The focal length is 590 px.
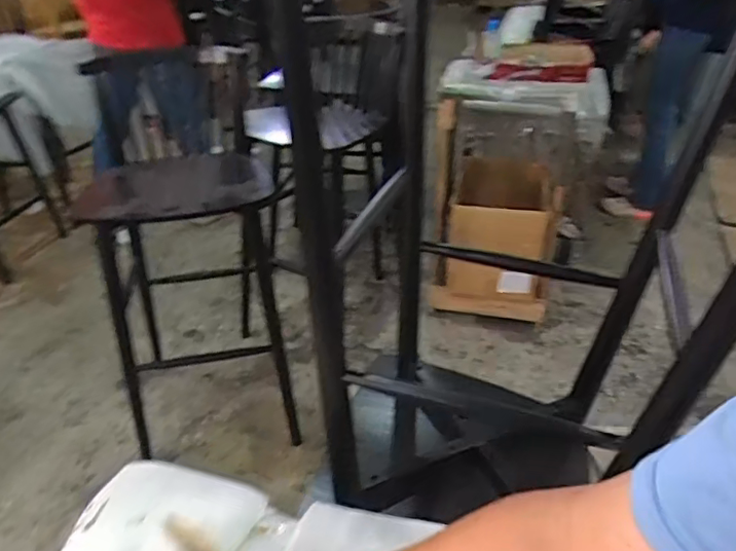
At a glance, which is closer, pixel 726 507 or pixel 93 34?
pixel 726 507

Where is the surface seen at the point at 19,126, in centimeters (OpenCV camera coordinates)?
(-136.7, -58.2, 232.2)

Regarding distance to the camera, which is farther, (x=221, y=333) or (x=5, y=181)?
(x=5, y=181)

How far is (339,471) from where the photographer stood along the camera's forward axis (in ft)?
2.773

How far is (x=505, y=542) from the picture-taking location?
35.6 centimetres

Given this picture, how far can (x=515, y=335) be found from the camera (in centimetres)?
210.1

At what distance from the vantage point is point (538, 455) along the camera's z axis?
80.3 centimetres

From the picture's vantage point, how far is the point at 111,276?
4.646 ft

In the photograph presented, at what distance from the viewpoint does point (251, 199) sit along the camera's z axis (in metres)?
1.350

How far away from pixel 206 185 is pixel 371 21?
2.295ft

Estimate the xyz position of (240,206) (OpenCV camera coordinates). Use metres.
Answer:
(-0.292, -0.158, 1.350)

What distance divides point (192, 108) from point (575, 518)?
1.440 meters

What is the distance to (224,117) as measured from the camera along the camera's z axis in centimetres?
154.6

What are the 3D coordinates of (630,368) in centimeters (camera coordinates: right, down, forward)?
(86.3, 30.6, 194.9)

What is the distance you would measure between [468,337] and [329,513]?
1532 millimetres

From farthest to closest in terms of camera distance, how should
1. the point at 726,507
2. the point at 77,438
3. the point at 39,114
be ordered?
the point at 39,114 → the point at 77,438 → the point at 726,507

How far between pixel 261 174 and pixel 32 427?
0.987 metres

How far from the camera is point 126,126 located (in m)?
1.470

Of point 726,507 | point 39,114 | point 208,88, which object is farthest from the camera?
point 39,114

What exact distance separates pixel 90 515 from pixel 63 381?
140.9 centimetres

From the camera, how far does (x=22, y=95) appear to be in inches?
86.74

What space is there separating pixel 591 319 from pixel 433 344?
1.938 feet

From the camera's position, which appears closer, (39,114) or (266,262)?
(266,262)
